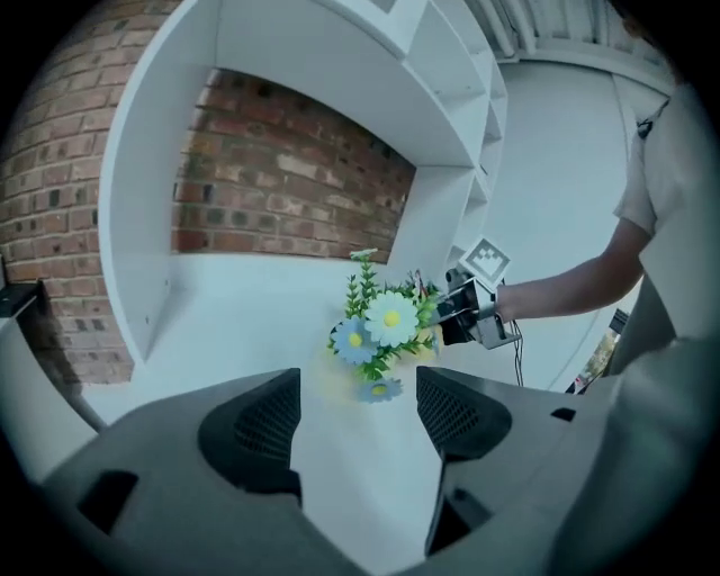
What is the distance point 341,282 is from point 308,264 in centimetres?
14.4

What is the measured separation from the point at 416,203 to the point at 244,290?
0.633 metres

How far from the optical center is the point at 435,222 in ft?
1.770

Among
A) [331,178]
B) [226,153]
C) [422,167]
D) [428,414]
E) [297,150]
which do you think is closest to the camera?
[428,414]

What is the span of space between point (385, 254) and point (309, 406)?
2.325 feet

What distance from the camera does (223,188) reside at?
31.5 centimetres

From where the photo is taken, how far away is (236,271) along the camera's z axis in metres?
0.360

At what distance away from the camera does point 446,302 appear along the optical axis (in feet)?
0.737

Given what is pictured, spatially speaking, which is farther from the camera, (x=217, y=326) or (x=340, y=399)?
(x=217, y=326)

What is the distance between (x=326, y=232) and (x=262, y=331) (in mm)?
392

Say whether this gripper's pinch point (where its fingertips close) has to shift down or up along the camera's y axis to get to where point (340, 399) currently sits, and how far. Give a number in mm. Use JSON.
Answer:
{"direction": "down", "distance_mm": 101}

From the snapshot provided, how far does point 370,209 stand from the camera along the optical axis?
2.062ft

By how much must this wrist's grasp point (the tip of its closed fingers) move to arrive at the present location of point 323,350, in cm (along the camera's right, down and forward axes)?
(-7.3, 5.9, 17.7)

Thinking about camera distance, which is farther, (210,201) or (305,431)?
(210,201)

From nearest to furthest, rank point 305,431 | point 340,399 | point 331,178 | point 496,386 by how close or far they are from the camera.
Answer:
point 496,386 → point 305,431 → point 340,399 → point 331,178

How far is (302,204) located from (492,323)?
537 millimetres

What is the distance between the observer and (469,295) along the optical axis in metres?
0.214

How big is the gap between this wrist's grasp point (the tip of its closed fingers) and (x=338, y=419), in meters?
0.138

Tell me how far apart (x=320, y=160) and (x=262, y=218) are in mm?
243

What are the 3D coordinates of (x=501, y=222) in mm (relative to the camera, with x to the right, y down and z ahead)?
(598, -278, 576)

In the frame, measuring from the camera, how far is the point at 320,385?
0.220m

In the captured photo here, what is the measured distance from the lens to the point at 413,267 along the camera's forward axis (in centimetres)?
61.8

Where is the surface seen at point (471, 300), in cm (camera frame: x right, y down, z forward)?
(15.5, 1.9, 21.2)

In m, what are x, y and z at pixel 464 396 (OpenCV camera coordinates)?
(0.038, 0.040, 0.050)

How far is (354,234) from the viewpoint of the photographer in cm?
63.7

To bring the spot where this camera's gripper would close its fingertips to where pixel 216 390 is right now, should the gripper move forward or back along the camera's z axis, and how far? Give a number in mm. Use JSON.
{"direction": "back", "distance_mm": 64}

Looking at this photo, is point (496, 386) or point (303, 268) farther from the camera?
point (303, 268)
